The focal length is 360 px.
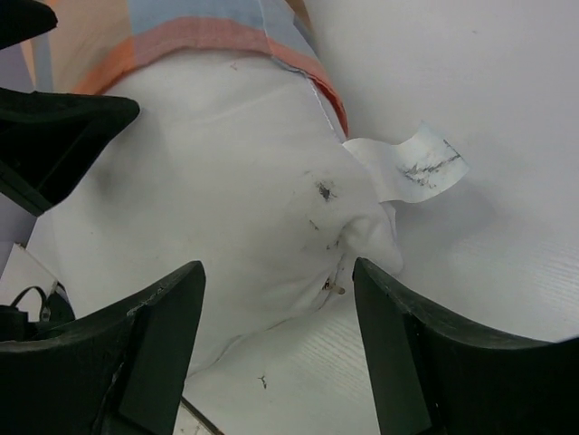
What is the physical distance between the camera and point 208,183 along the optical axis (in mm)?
212

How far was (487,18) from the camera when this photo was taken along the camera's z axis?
0.313 metres

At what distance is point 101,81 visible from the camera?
237mm

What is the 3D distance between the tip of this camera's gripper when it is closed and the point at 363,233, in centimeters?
5.9

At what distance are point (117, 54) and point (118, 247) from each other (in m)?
0.131

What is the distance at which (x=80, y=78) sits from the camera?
24.8cm

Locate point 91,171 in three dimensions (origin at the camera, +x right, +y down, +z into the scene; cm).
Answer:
(-14.2, -3.5, 25.5)

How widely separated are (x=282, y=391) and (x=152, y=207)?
8.54 inches

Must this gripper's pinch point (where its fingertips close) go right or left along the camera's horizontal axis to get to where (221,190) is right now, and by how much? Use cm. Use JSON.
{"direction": "left", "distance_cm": 3.5}

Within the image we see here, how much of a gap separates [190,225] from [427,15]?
30.4 cm

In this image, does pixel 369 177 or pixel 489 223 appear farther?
pixel 489 223

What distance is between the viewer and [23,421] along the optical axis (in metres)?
0.054

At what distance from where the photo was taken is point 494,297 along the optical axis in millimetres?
263

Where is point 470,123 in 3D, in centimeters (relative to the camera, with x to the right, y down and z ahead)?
(15.2, -8.1, 29.7)

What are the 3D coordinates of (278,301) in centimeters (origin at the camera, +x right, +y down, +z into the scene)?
(-0.7, 5.0, 22.4)

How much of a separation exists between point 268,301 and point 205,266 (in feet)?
0.146

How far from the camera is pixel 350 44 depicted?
378 millimetres

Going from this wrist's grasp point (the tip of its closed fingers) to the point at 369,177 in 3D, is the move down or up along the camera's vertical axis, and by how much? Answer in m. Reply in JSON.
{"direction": "up", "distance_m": 0.043}

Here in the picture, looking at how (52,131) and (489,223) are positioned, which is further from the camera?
(489,223)

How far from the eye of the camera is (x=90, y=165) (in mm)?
209

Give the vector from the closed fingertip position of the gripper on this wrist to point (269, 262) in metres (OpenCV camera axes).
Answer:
(-0.007, 0.005, 0.058)

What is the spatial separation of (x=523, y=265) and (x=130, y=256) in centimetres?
28.2

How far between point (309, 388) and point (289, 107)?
24.8cm

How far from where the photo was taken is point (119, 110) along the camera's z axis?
208mm
